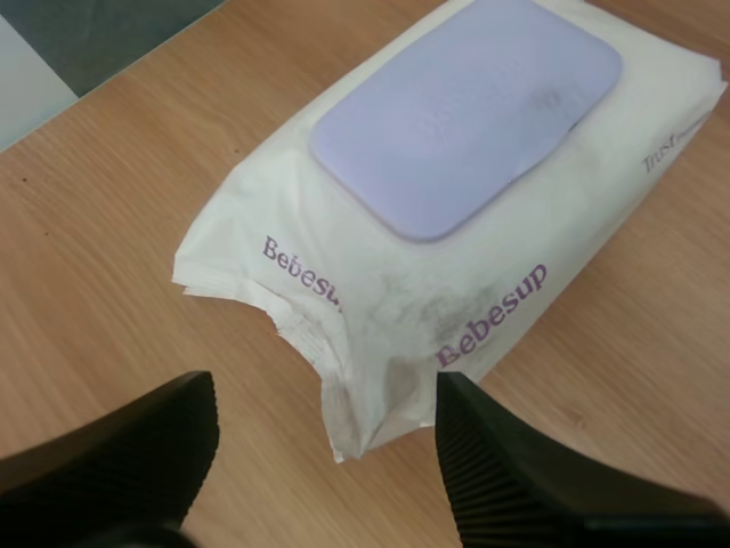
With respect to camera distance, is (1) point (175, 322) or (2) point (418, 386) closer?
(2) point (418, 386)

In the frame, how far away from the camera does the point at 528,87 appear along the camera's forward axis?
0.501 feet

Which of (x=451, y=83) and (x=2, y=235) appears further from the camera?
(x=2, y=235)

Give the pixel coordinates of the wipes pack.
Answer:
(376, 331)

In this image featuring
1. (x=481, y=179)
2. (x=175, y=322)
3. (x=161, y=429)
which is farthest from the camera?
(x=175, y=322)

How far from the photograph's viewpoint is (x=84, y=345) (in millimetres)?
220

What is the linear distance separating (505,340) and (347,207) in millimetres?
75

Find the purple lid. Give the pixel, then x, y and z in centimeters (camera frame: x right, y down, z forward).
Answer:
[468,115], at (3.3, -5.4, 15.2)

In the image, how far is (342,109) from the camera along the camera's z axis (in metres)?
0.167

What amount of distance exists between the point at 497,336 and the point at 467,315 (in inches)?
0.66

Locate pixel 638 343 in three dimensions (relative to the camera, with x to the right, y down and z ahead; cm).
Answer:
(12.0, 3.1, 19.9)

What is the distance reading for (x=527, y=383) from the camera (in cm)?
19.7

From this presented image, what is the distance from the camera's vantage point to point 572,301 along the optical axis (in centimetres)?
20.8

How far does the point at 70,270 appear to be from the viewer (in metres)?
0.236

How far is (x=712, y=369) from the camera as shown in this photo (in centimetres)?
19.2

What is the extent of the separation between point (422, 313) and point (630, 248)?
131 millimetres

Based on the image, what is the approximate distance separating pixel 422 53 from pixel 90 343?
0.207 m

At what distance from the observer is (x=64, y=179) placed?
258mm

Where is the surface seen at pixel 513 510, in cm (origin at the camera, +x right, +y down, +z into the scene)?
(2.1, 3.6, 6.6)
